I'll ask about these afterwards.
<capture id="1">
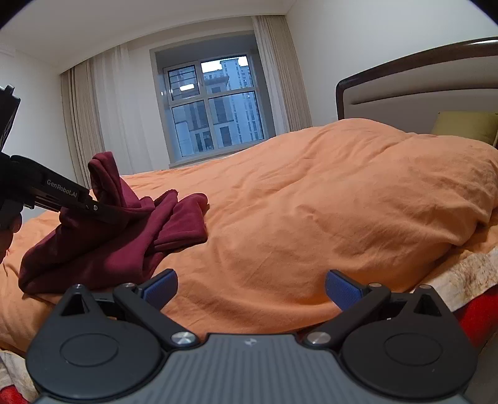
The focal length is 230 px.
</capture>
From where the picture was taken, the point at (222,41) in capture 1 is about 2.71 m away.
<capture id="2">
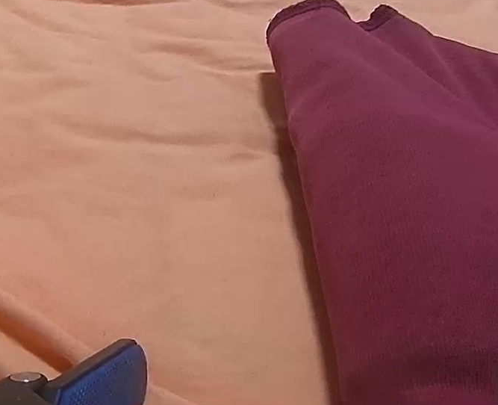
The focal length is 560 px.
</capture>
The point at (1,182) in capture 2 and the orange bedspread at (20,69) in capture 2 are 0.09 m apart.
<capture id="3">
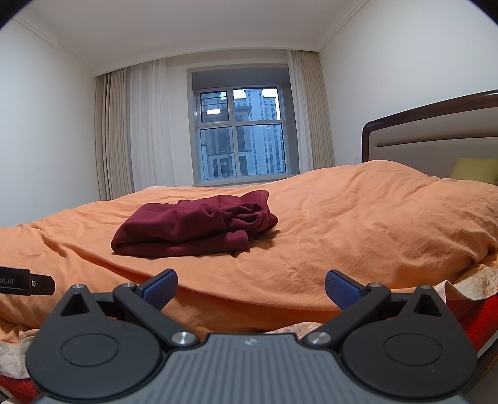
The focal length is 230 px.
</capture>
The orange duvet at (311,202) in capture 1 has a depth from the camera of 0.26 m.
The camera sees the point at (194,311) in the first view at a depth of 0.17 m.
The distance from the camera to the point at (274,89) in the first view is 2.72 m.
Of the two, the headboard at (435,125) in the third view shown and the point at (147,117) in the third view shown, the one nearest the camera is the headboard at (435,125) in the third view shown.
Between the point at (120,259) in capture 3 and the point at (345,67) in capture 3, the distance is 3.00 m.
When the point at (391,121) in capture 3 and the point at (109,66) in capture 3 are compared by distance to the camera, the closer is the point at (391,121) in capture 3.
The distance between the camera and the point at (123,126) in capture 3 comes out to 2.74 m.
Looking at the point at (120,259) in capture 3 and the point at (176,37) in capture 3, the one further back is the point at (176,37) in capture 3.
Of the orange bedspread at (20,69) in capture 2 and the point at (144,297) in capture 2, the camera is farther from the orange bedspread at (20,69) in capture 2.
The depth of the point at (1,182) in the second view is 0.21 m.
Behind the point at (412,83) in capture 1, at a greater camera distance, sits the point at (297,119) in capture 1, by 1.89 m.
